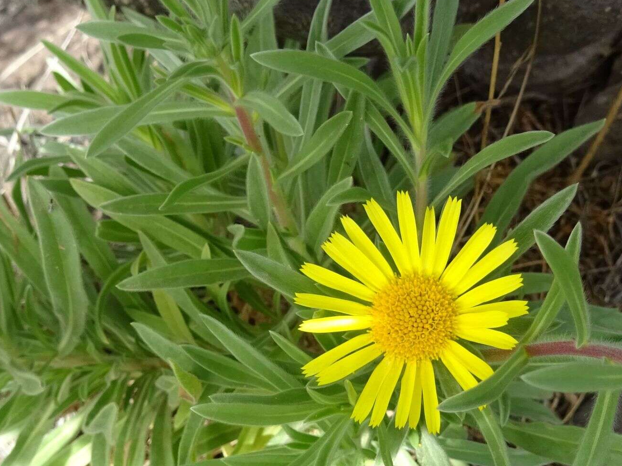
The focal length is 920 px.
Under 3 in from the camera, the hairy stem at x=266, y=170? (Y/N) N
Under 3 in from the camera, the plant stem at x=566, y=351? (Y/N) N
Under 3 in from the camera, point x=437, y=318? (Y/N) N
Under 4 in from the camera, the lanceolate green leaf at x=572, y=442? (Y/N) N
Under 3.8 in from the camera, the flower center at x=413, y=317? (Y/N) N
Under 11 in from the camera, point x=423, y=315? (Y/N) Y
